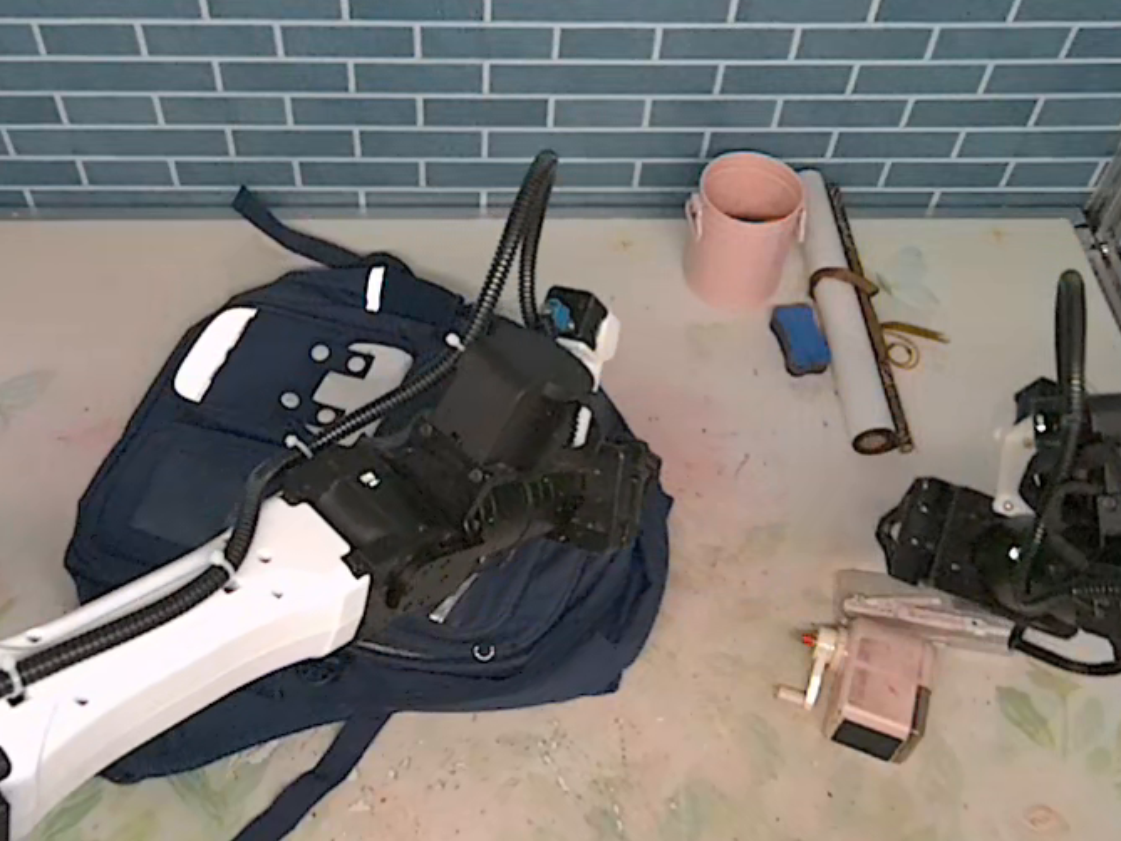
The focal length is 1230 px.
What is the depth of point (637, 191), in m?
1.257
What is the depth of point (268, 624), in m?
0.520
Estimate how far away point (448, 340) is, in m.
0.611
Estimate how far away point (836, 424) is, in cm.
107.7
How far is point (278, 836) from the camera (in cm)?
85.0
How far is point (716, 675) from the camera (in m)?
0.936
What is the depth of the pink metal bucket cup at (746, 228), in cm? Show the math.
Endpoints: (746, 149), (746, 307)
True size ~ 14.8 cm
Size in pixels = 307 - 149 = 158 px
Distance = focal length * true size / size in pixels = 1230 * 14.8 / 158 = 115.2 cm
